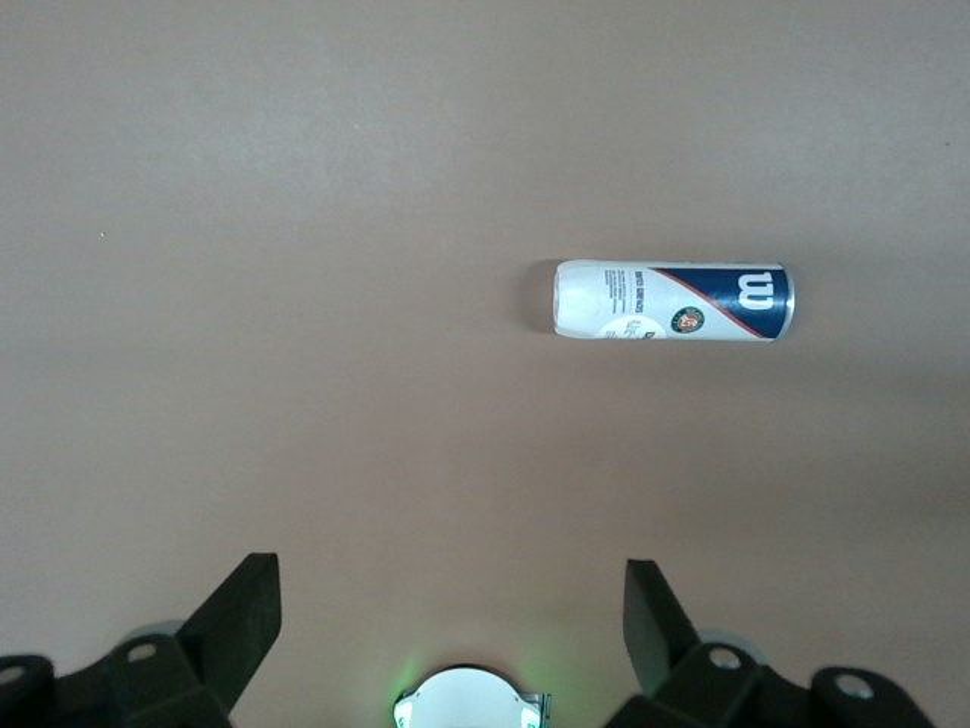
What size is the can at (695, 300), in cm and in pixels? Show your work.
Actual size ≈ 21.6 cm
Opposite edges: (553, 298), (793, 303)
Size in pixels = √((793 - 553)² + (303 - 298)²) = 240 px
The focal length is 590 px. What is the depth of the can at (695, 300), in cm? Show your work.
Depth = focal length · actual size / size in pixels = 590 · 21.6 / 240 = 53.1 cm
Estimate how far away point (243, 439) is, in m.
0.661
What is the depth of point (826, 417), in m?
0.634
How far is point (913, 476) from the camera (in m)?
0.653
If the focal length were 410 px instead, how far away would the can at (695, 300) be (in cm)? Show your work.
Depth = focal length · actual size / size in pixels = 410 · 21.6 / 240 = 36.9 cm
